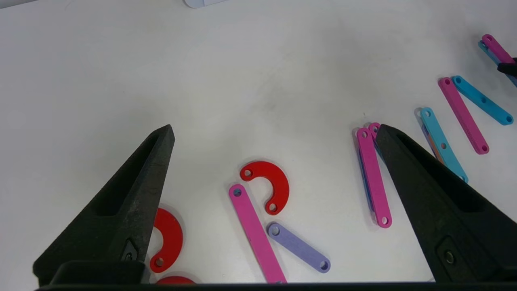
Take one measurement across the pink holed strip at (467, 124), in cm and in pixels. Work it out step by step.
Physical size ~ 12.6 cm
Edge pixels: (442, 78), (484, 153)
Size in the image = sqrt((484 - 442)**2 + (153 - 78)**2) = 86 px
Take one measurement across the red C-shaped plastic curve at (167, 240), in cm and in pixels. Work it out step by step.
Physical size ~ 5.9 cm
Edge pixels: (164, 271), (170, 213)
Size in the image = sqrt((170 - 164)**2 + (271 - 213)**2) = 58 px
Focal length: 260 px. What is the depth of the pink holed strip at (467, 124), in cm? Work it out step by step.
Depth = focal length * physical size / size in the image = 260 * 12.6 / 86 = 38.1 cm
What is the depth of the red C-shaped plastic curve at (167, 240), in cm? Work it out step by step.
Depth = focal length * physical size / size in the image = 260 * 5.9 / 58 = 26.4 cm
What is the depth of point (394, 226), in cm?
33.7
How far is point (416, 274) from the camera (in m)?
0.328
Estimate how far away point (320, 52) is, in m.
0.374
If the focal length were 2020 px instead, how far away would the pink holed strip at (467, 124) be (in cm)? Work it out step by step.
Depth = focal length * physical size / size in the image = 2020 * 12.6 / 86 = 296.0 cm
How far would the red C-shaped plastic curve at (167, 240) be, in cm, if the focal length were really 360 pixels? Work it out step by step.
Depth = focal length * physical size / size in the image = 360 * 5.9 / 58 = 36.6 cm
